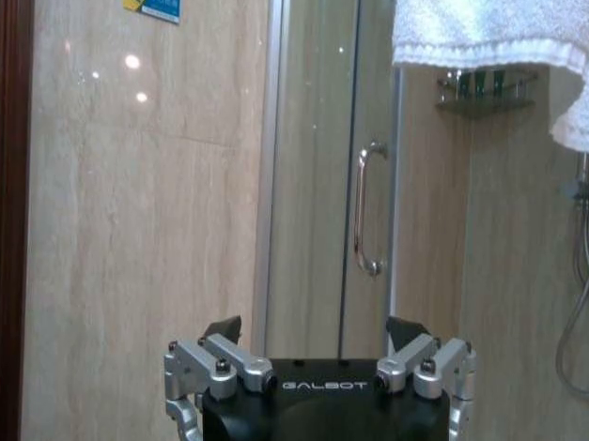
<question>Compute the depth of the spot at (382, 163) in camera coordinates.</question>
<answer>It's roughly 495 millimeters from the lens.</answer>
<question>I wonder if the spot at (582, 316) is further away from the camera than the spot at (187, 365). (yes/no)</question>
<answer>Yes</answer>
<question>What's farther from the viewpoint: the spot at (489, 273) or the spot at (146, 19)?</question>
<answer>The spot at (489, 273) is further.</answer>
